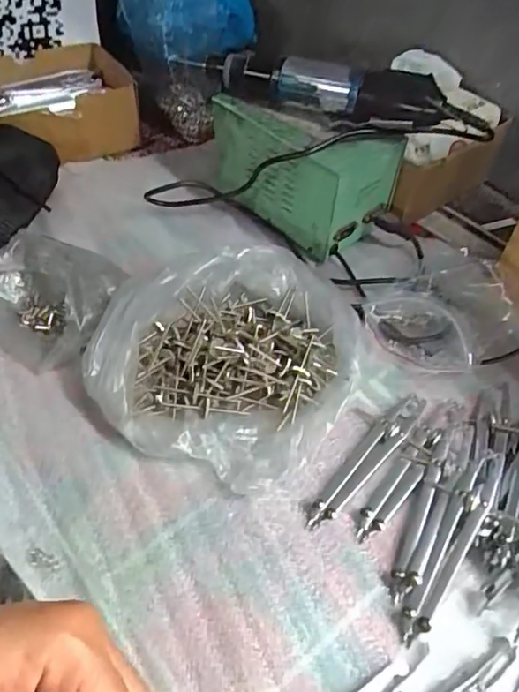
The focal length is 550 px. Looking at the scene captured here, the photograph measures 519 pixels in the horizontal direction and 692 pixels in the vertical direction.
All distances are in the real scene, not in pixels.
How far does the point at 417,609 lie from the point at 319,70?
39.9 centimetres

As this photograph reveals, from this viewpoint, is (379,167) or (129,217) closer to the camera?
(379,167)

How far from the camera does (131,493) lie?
0.351 m

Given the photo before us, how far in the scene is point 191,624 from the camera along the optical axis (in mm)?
305

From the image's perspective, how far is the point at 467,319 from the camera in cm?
42.9

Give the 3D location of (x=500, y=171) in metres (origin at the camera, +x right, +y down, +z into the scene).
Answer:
(0.262, -0.190, 0.601)

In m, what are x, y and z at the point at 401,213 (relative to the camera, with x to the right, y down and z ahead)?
(0.132, -0.124, 0.516)

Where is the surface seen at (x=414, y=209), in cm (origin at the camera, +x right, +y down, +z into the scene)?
(15.2, -13.4, 54.3)

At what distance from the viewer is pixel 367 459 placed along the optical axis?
37.4cm

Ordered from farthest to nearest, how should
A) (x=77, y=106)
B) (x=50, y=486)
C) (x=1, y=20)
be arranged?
(x=1, y=20)
(x=77, y=106)
(x=50, y=486)

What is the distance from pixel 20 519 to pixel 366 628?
8.44 inches

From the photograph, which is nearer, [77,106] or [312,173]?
[312,173]

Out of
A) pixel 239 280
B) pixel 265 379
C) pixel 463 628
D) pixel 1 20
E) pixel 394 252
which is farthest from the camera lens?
pixel 1 20

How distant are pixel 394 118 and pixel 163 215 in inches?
9.05

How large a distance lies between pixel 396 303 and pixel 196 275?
0.165m

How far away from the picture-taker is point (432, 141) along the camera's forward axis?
0.506m

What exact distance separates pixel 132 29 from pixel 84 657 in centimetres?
65.5

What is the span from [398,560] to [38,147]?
1.561 ft

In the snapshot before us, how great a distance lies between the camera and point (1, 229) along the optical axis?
1.555 ft

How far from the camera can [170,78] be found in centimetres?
68.5

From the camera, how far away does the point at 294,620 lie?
12.11 inches

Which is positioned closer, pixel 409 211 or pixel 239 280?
pixel 239 280

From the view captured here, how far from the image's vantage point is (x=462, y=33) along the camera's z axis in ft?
1.986
